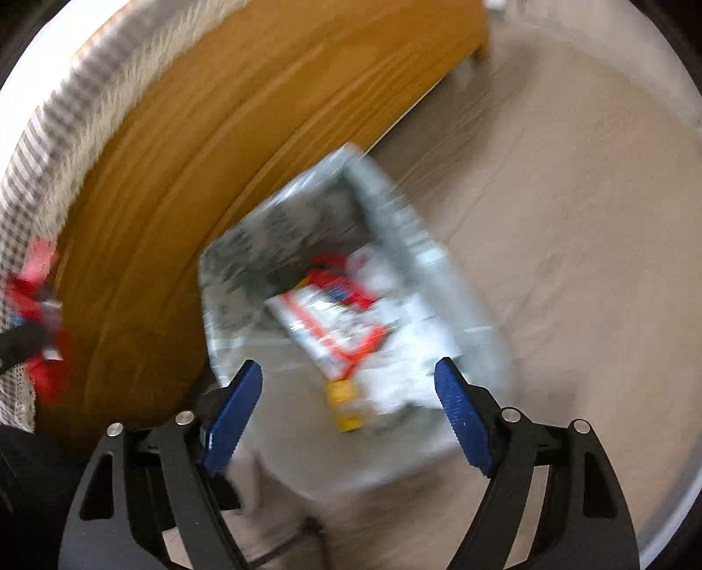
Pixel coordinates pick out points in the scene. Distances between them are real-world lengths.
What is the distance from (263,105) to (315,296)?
9.67 inches

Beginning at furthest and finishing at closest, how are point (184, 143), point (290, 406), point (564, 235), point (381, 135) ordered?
point (381, 135), point (564, 235), point (290, 406), point (184, 143)

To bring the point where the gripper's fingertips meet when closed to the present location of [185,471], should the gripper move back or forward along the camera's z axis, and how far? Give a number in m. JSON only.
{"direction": "back", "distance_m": 0.079}

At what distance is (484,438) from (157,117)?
29.2cm

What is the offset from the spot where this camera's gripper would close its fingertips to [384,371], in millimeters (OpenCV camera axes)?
(40, 57, 177)

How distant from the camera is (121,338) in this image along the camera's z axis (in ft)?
0.804

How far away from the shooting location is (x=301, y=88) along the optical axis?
9.35 inches

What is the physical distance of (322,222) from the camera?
29.8 centimetres

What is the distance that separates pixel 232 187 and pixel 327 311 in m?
0.195

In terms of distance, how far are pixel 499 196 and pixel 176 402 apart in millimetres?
680

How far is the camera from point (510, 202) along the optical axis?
34.9 cm

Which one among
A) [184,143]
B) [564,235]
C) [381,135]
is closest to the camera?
[184,143]

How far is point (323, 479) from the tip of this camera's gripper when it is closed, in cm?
13.3

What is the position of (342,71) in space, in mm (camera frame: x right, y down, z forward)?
(-8, -275, 255)

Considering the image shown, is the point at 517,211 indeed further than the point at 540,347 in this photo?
Yes

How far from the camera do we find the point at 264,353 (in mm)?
287

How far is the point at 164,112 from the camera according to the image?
0.151m

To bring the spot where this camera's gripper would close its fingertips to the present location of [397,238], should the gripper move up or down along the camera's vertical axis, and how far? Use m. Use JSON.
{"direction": "up", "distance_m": 0.086}

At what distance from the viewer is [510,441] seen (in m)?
0.061

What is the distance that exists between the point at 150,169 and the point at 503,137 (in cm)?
52.9

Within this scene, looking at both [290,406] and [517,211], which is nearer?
[290,406]

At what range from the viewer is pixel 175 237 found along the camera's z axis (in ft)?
0.808

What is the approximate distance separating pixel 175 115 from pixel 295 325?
0.926 ft

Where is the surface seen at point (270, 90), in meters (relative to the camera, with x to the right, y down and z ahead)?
(-0.081, -0.208, 0.215)

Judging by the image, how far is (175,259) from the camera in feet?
0.860

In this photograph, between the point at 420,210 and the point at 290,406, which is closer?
the point at 290,406

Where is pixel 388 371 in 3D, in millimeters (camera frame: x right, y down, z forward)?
(46, 93, 303)
